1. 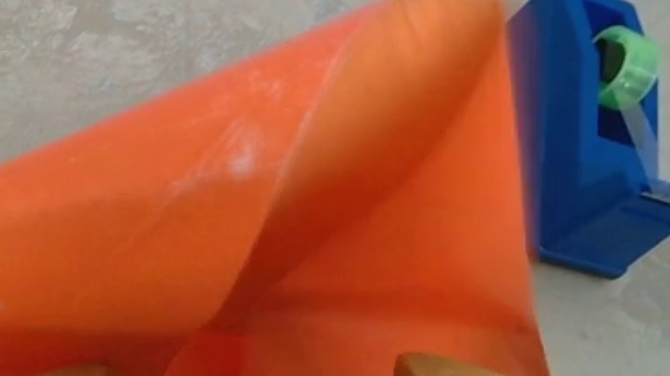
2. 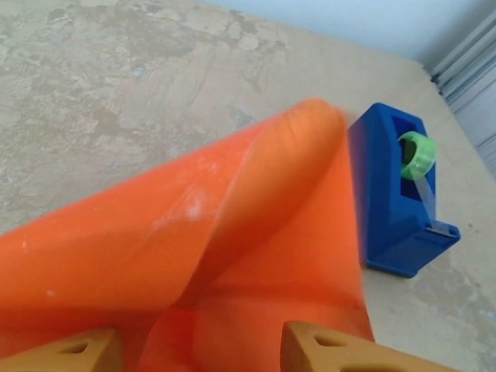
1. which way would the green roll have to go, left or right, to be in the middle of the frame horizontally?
left
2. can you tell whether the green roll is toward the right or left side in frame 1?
right
